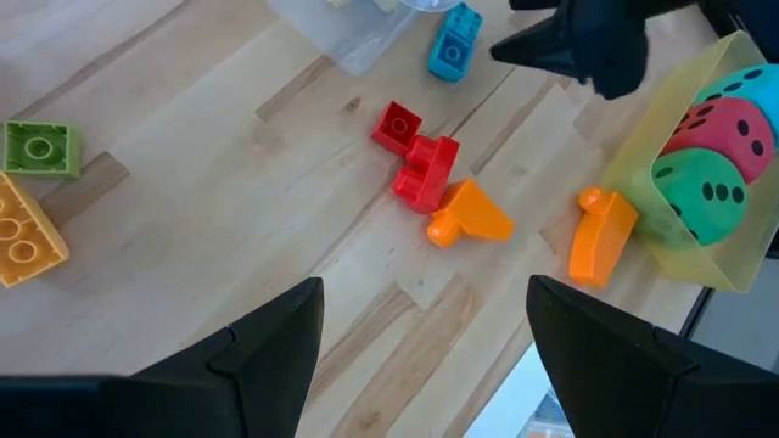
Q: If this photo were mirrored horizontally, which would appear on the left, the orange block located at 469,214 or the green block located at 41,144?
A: The orange block
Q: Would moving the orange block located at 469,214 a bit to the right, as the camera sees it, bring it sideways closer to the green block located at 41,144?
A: No
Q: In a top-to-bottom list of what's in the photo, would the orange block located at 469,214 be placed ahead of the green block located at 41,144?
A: No
